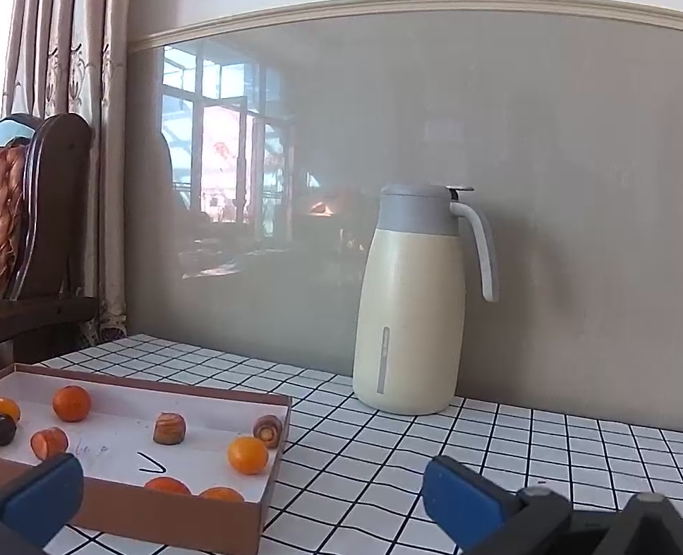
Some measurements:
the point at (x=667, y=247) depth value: 24.6 inches.
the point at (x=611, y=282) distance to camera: 25.9 inches.
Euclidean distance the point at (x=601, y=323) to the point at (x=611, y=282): 2.2 inches.
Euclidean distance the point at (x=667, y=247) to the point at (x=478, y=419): 14.0 inches.
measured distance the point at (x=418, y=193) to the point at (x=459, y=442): 11.2 inches.
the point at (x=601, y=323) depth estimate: 26.2 inches.
